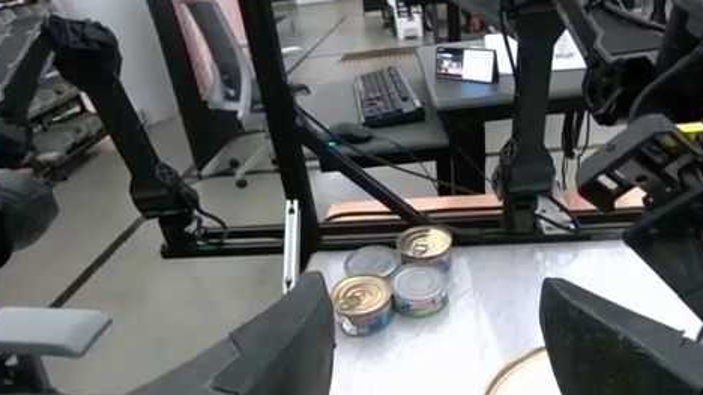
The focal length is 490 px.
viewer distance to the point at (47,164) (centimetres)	337
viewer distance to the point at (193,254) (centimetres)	91
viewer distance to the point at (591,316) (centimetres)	8
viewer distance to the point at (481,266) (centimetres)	76
